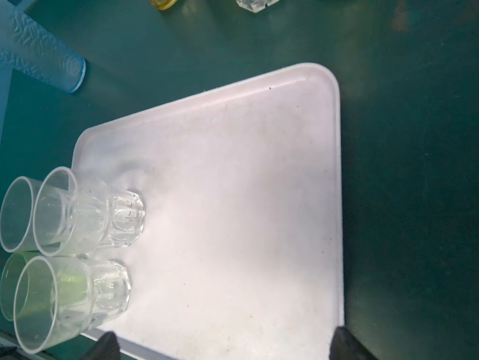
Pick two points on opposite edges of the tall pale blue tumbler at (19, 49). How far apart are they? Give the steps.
Real size: about 7.2 cm
Opposite edges: (11, 66), (34, 21)
Size in the image = sqrt((34 - 11)^2 + (66 - 21)^2) = 51 px
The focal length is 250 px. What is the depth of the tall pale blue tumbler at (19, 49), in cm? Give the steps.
Distance = focal length * real size / size in the image = 250 * 7.2 / 51 = 35.3 cm
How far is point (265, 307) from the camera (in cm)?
21.4
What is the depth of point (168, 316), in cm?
26.6
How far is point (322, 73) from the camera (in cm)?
21.0
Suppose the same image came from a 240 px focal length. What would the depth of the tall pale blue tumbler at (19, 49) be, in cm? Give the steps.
Distance = focal length * real size / size in the image = 240 * 7.2 / 51 = 33.9 cm
